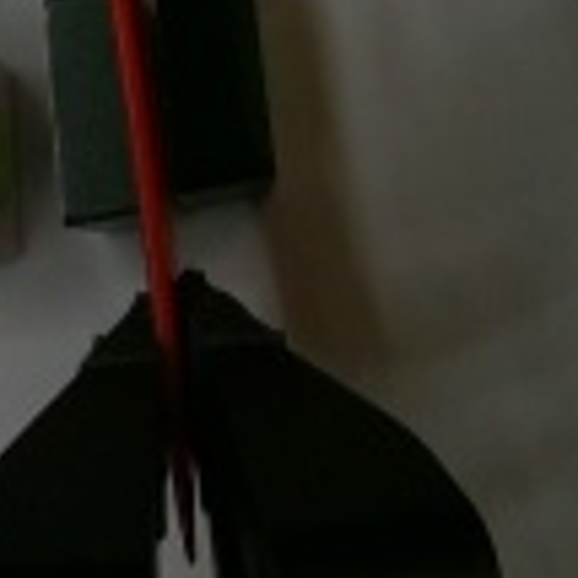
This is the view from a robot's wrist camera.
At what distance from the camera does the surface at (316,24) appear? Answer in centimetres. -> 18.7 cm
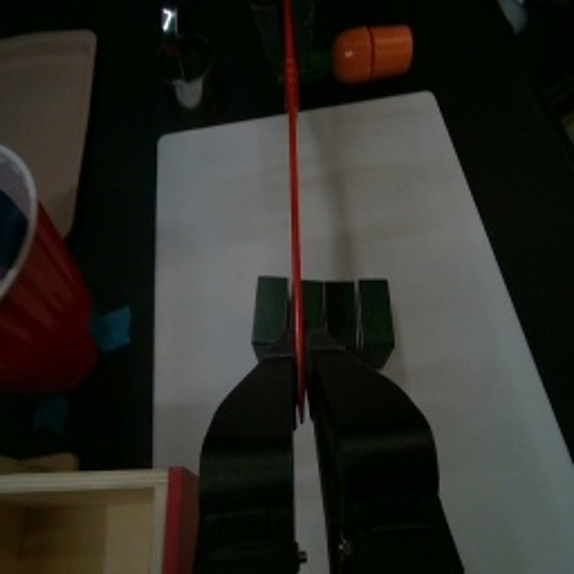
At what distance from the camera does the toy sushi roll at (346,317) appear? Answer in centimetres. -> 21.5 cm
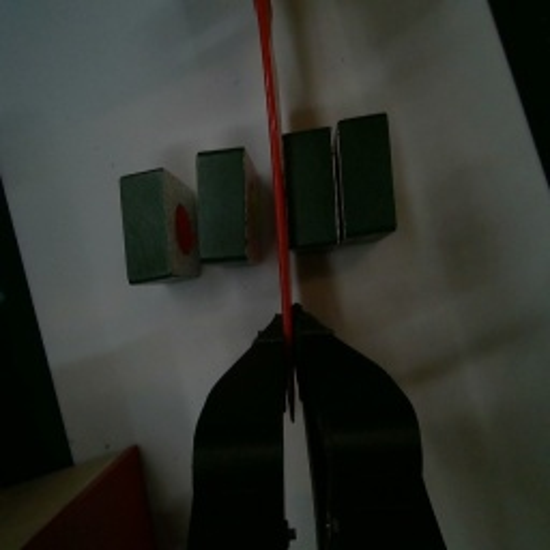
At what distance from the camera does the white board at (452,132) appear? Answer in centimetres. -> 15.0 cm
